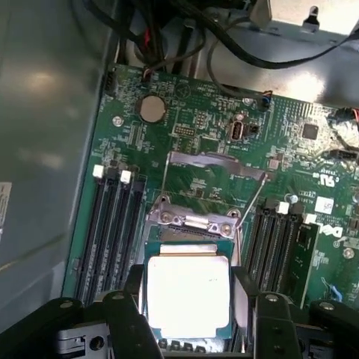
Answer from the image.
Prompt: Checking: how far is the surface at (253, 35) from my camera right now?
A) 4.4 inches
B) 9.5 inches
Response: B)

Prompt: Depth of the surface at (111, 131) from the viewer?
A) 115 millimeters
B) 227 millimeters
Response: B)

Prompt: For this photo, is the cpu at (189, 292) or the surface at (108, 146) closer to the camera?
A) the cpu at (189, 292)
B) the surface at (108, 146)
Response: A)

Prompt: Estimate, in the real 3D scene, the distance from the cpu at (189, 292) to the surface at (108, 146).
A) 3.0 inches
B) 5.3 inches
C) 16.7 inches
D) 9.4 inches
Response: B)

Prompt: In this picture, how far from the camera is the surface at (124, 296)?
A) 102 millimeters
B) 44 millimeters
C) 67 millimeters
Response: A)

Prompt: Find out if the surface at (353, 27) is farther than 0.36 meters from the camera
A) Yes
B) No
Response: B)

